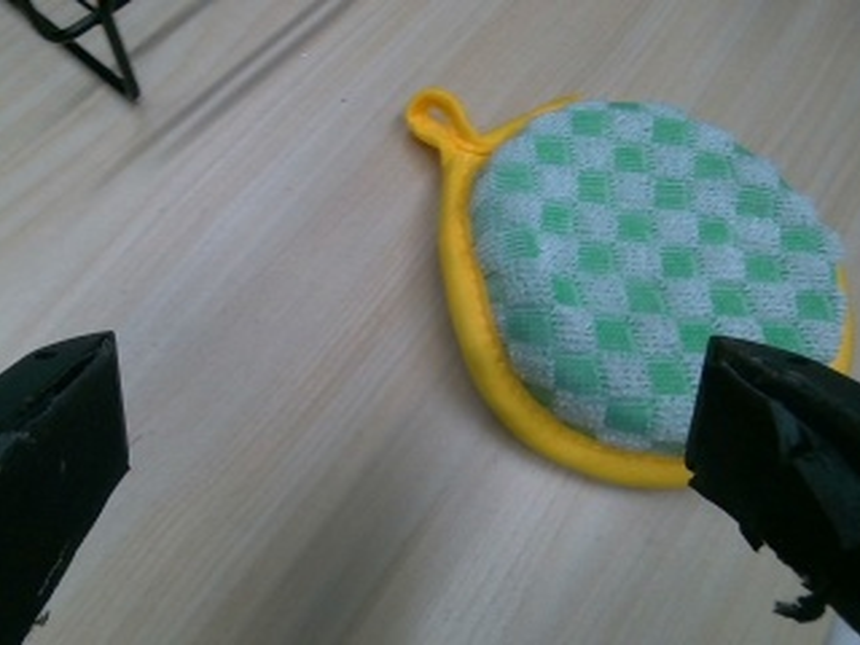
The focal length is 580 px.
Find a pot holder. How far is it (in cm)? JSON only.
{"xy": [654, 283], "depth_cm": 15.4}
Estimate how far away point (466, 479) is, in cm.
15.9
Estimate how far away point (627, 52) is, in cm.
21.8
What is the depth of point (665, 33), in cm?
22.4
